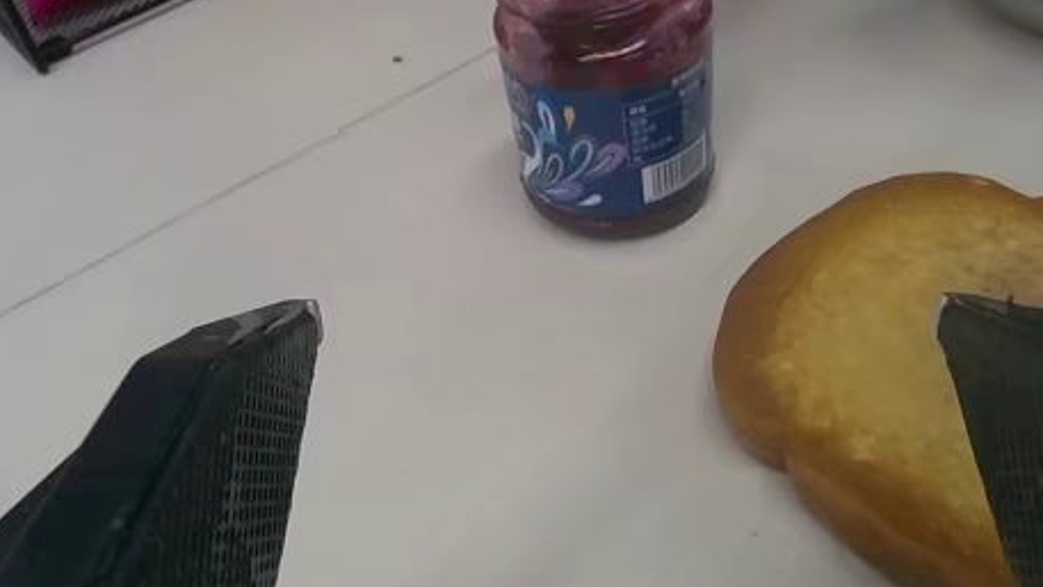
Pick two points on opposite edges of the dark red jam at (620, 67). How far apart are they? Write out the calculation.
Real size ≈ 5.3 cm
Opposite edges: (506, 71), (711, 64)
Size in the image = √((711 - 506)² + (71 - 64)²) = 205 px
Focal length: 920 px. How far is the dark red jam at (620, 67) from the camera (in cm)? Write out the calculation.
Depth = focal length × real size / size in the image = 920 × 5.3 / 205 = 23.8 cm
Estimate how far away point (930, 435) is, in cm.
17.8
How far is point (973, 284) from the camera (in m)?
0.206
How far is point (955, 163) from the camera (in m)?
0.269
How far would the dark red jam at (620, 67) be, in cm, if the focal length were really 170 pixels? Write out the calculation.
Depth = focal length × real size / size in the image = 170 × 5.3 / 205 = 4.4 cm
